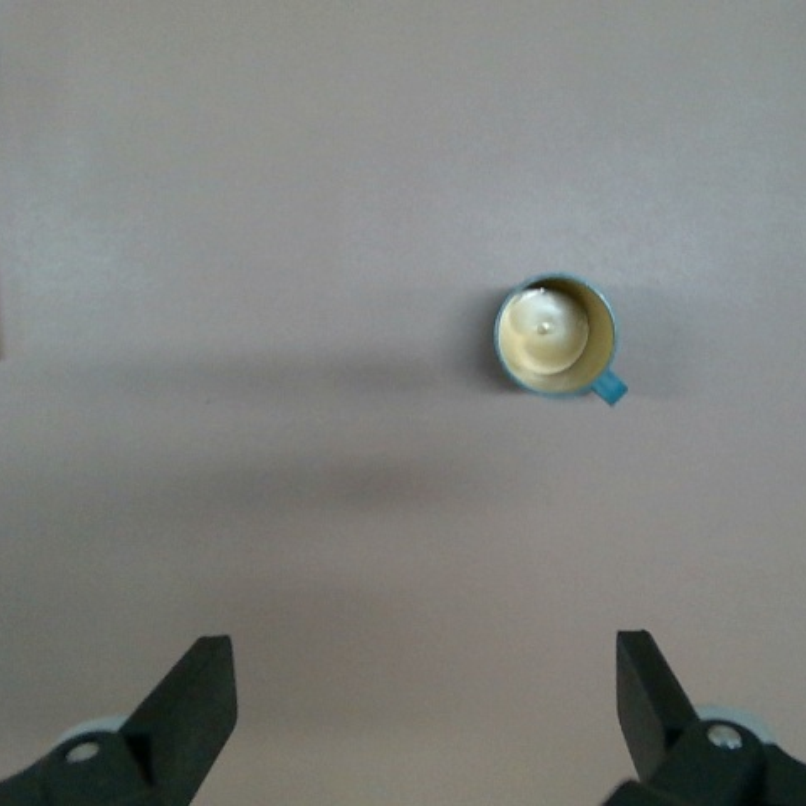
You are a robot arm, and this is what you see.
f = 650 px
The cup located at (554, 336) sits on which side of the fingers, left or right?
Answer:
Right!
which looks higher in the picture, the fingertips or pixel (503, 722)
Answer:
The fingertips.
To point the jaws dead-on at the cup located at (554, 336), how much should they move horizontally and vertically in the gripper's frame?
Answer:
8.3 centimeters right; 7.3 centimeters up.
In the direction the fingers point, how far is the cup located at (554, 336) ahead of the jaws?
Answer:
37.5 centimeters forward.
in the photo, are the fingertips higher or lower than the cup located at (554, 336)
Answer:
Lower.
